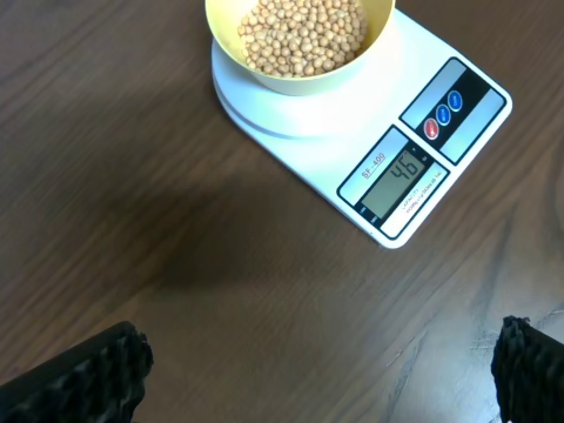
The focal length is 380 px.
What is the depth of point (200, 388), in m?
0.272
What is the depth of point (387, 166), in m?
0.277
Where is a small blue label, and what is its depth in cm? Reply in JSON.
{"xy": [455, 98], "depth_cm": 28.6}
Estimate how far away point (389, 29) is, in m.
0.283
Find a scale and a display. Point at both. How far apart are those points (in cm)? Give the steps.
Scale: at (380, 140), depth ≈ 27.9 cm
Display: at (403, 172), depth ≈ 27.7 cm
Difference in the image plane ≈ 2.9 cm
Depth difference = 27.9 - 27.7 = 0.2 cm
Distance = √(difference in the image plane² + depth difference²) = √(2.9² + 0.2²) = 2.9 cm
